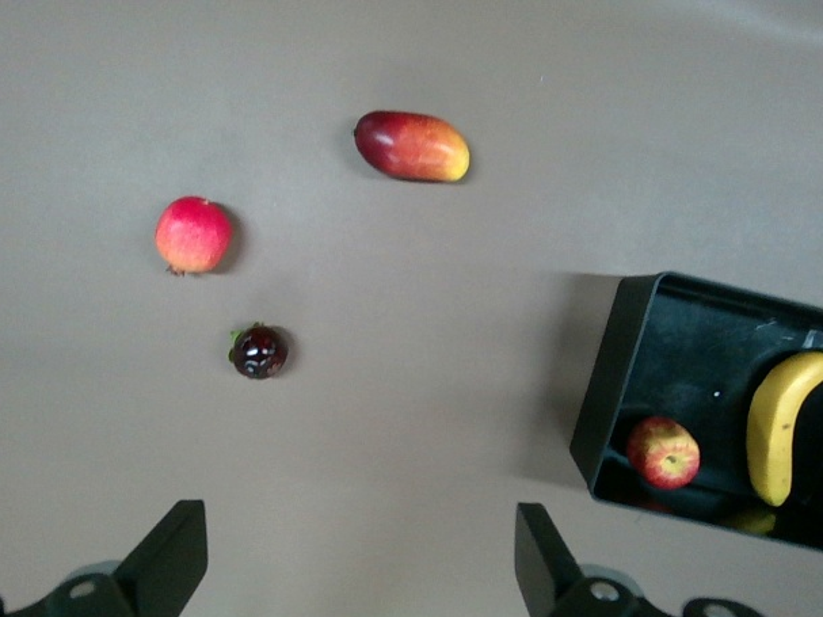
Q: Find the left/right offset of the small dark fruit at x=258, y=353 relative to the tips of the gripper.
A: left: 13.6 centimetres
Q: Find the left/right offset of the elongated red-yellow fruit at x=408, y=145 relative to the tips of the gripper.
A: right: 2.5 centimetres
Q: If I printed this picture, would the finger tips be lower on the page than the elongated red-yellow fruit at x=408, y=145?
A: yes
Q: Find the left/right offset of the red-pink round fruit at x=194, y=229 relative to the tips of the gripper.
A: left: 19.2 centimetres
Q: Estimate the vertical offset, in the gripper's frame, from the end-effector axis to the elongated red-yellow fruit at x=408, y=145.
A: up: 21.5 centimetres
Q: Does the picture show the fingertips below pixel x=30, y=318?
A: yes
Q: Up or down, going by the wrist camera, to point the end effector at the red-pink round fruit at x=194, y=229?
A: up
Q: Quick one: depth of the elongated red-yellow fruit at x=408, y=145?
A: approx. 52.5 centimetres
